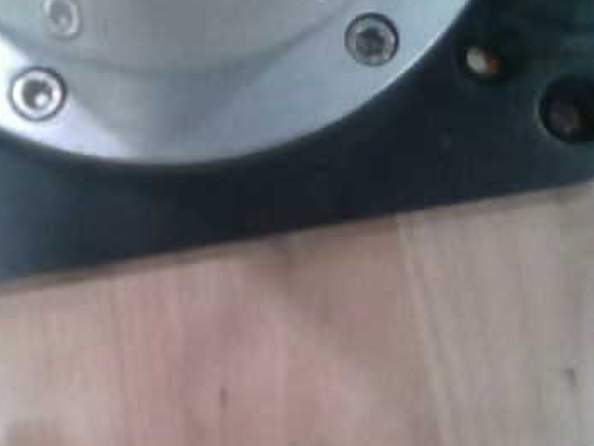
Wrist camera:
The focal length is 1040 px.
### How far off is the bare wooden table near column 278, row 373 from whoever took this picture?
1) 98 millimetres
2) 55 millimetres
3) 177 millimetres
3

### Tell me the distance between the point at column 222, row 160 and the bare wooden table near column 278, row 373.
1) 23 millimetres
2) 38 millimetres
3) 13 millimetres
2

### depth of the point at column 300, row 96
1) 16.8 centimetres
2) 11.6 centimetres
1

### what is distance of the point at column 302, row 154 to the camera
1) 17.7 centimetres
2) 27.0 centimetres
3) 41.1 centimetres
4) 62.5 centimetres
1

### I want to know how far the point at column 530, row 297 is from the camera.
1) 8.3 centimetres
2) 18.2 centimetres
2

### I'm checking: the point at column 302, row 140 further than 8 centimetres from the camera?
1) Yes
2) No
1

